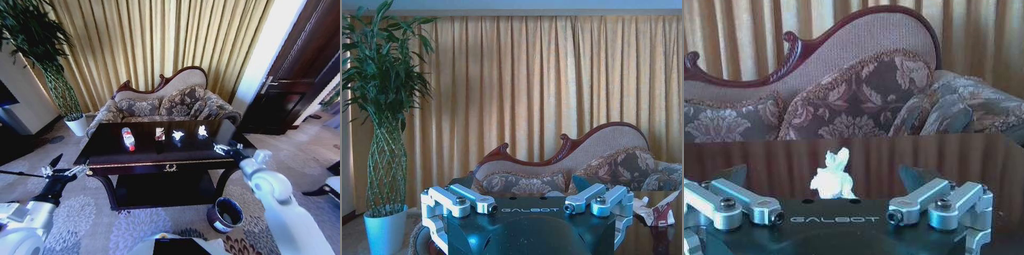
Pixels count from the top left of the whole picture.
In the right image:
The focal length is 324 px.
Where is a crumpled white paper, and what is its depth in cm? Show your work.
Position in the image: (834, 175)
Edges: (812, 178), (847, 173)
Size in pixels = sqrt((847 - 812)**2 + (178 - 173)**2) = 35 px
Physical size ~ 4.7 cm
Distance from the camera = focal length * physical size / size in pixels = 324 * 4.7 / 35 = 43.5 cm
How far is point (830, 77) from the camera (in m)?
1.58
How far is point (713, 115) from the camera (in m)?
1.61
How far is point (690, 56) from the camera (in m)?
1.82
